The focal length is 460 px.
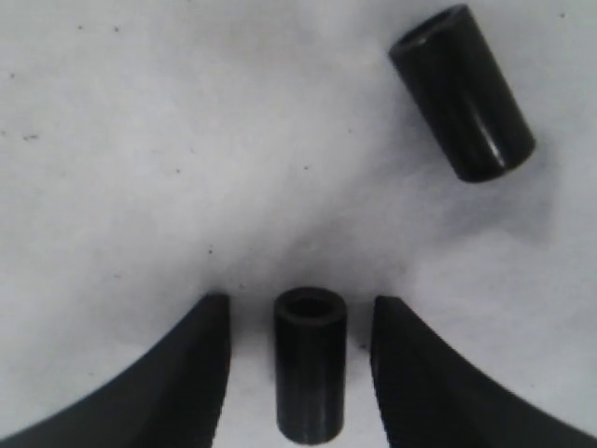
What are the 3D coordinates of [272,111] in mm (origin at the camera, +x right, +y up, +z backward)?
(-6, 22, -107)

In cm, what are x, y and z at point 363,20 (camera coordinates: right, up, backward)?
(1.4, 4.1, -10.3)

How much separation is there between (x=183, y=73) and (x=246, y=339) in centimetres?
7.0

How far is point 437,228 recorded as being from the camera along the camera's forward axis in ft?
0.399

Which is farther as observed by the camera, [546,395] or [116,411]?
[546,395]

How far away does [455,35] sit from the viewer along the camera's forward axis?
0.305ft

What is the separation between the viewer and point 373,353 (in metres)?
0.115

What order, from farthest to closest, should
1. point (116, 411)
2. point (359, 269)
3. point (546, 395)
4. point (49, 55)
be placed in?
point (546, 395) → point (359, 269) → point (49, 55) → point (116, 411)

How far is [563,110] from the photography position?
4.55 inches

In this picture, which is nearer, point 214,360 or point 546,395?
point 214,360

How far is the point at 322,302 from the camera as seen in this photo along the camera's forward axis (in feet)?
0.374

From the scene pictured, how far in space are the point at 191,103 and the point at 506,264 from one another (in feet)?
0.306

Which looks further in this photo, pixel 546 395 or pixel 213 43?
pixel 546 395

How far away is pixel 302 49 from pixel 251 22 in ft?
0.041

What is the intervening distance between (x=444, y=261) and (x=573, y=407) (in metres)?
0.071

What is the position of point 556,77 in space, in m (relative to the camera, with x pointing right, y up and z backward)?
(0.062, 0.031, -0.113)

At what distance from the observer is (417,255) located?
0.405ft

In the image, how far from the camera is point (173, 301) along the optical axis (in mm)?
119

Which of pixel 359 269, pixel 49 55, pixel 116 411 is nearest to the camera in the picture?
pixel 116 411

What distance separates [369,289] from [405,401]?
0.123ft

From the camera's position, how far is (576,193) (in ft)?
0.404

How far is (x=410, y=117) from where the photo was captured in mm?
111
